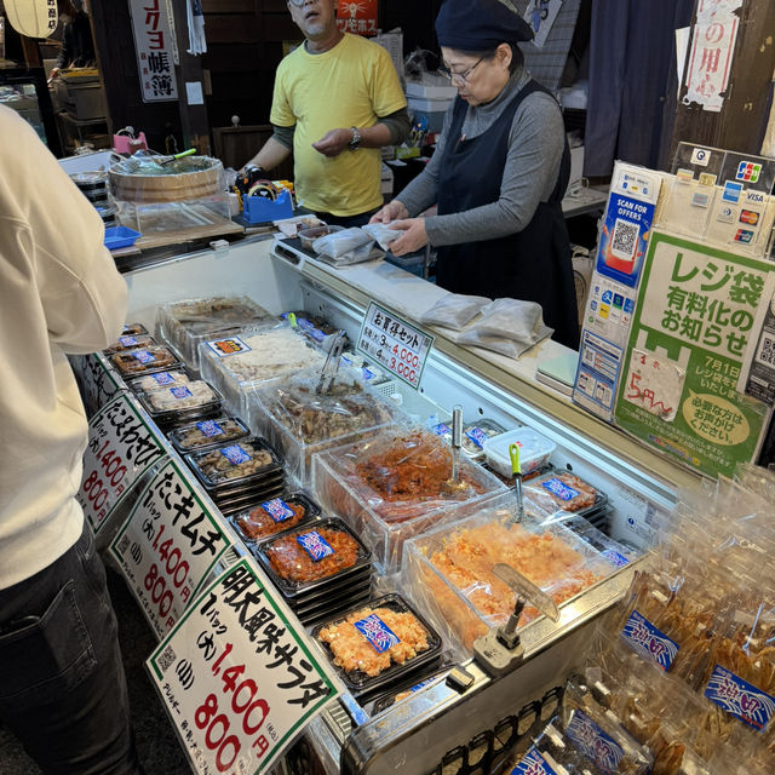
Estimate the distance between the camera and pixel 715,418.
A: 3.06 m
B: 1.46 m
C: 6.43 m
B: 1.46 m
Camera-to-black plastic food tray at 394,670 range?
A: 1.44 m
B: 2.34 m
C: 0.89 m
D: 3.80 m
A: 1.44 m
Say whether pixel 315,474 sits closer to the lens than pixel 758,408 does.
A: No
B: Yes
A: No
Please estimate how far the black plastic food tray at 394,670 lies from pixel 315,474.
A: 0.91 m
B: 0.50 m
B: 0.50 m
What's the depth of the clear plastic container lid at 378,643 in this frame?
A: 0.73 m
B: 2.96 m
C: 1.47 m
C: 1.47 m
depth from camera for pixel 725,46
A: 0.72 m
B: 1.45 m
C: 1.02 m
B: 1.45 m
